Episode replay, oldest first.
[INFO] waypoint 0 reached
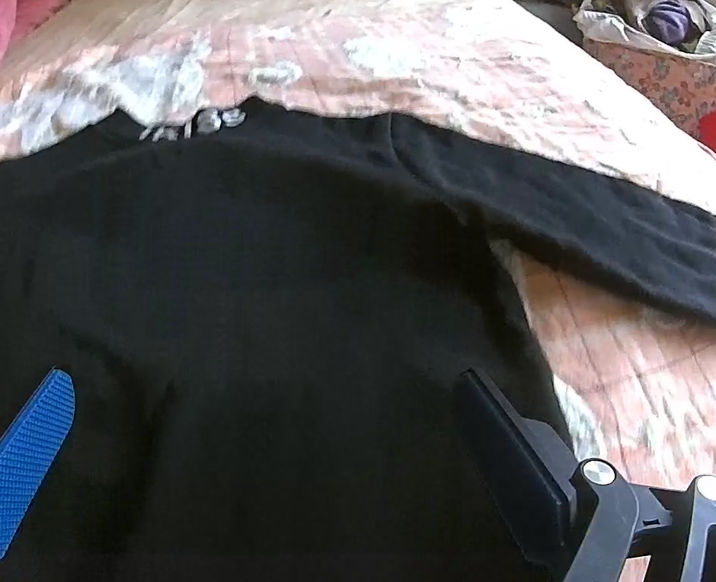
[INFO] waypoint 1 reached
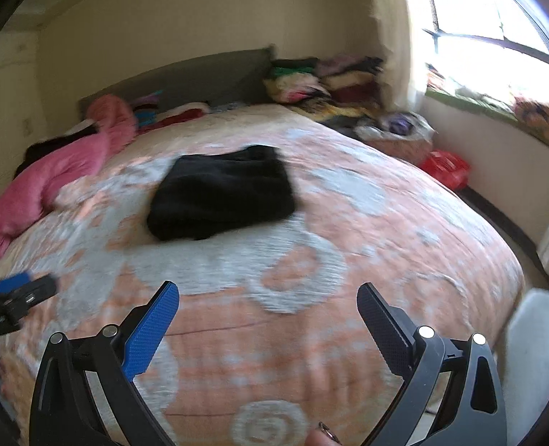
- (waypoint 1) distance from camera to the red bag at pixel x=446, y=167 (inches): 42.3
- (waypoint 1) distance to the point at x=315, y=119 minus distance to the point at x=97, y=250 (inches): 50.7
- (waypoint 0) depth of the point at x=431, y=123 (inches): 14.3
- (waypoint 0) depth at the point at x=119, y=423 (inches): 7.4
